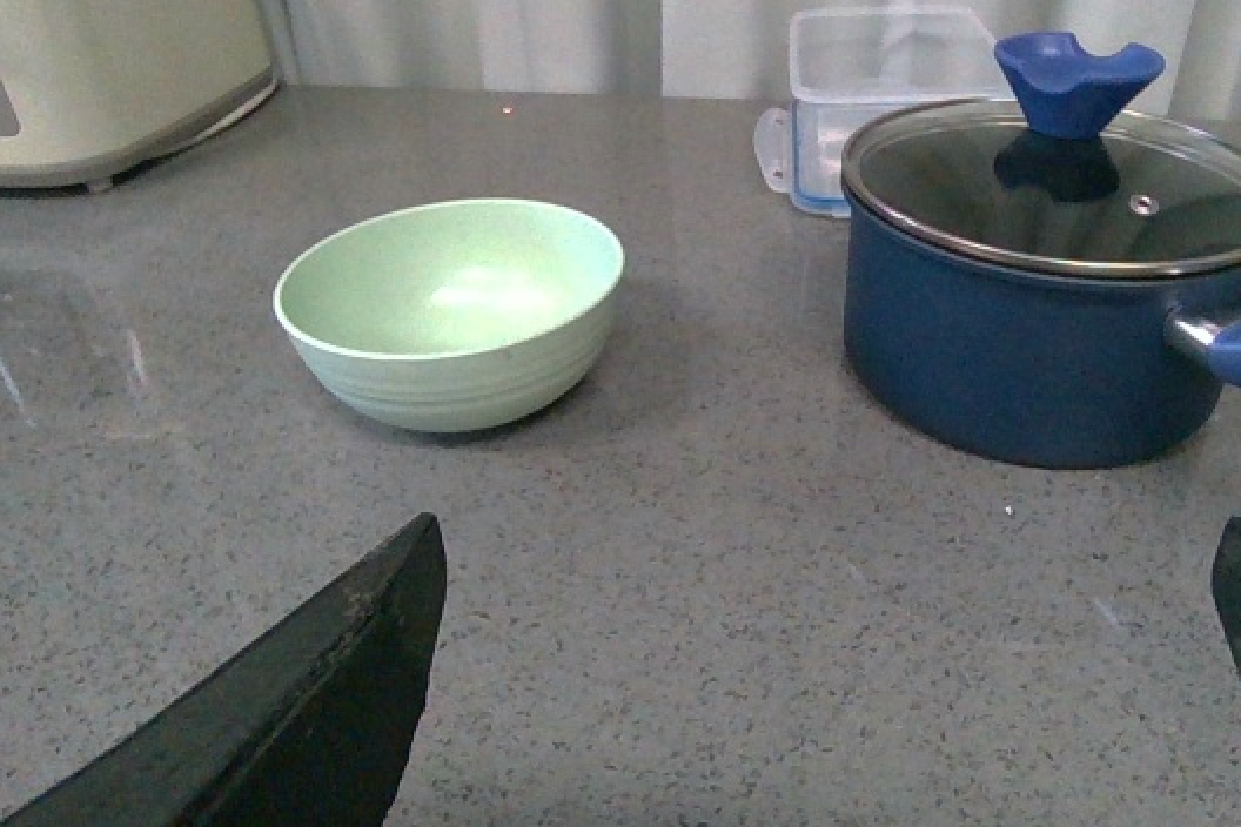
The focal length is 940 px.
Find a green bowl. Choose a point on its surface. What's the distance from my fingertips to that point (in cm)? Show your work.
Where the fingertips would meet: at (807, 541), depth ≈ 10.0 cm
Green bowl: at (447, 318), depth ≈ 41.8 cm
Ahead = object depth - fingertip depth = 41.8 - 10.0 = 31.8 cm
Right of the fingertips ≈ -13.6 cm
Down from the fingertips ≈ -2.8 cm
Straight-line distance = √(ahead² + right² + down²) = √(31.8² + (-13.6)² + (-2.8)²) = 34.7 cm
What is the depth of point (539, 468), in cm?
34.8
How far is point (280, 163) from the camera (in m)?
0.629
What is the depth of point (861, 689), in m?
0.263
